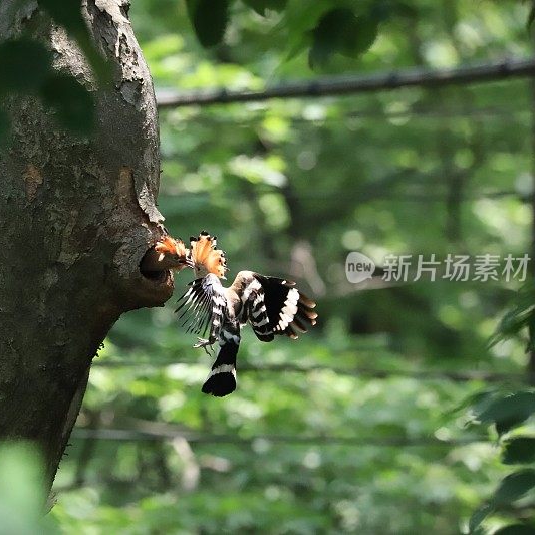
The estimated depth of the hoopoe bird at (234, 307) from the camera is 2.05 m.
